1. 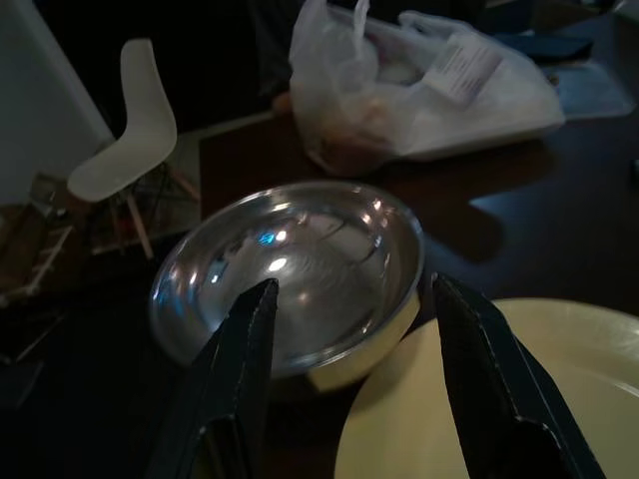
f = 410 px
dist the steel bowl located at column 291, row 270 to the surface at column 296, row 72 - 26.2 cm
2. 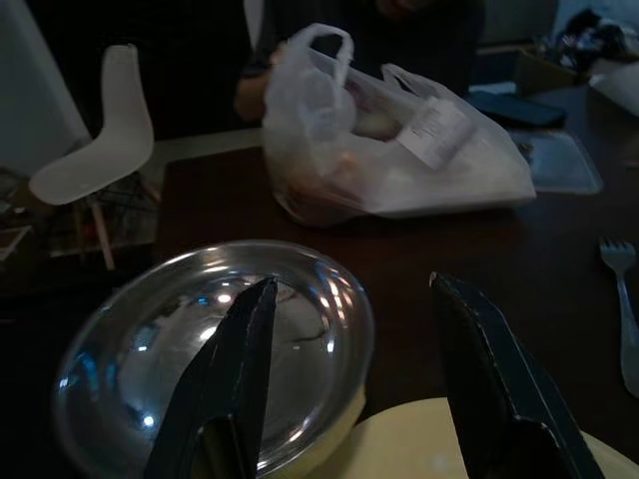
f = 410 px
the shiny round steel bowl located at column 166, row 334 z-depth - 24.9 cm
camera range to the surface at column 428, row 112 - 37.3 cm
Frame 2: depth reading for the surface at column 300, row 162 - 39.4 cm
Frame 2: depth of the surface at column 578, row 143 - 52.3 cm
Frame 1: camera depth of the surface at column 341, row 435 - 21.8 cm
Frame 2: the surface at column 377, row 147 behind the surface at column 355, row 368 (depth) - 17.8 cm
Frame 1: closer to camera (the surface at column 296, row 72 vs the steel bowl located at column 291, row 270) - the steel bowl located at column 291, row 270
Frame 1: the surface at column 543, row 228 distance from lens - 32.7 cm
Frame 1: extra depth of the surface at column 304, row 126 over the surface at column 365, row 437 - 23.8 cm
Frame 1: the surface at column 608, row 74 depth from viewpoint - 50.4 cm
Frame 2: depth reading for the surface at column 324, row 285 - 26.5 cm
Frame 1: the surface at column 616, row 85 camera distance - 47.9 cm
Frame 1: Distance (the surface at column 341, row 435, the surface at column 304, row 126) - 33.2 cm
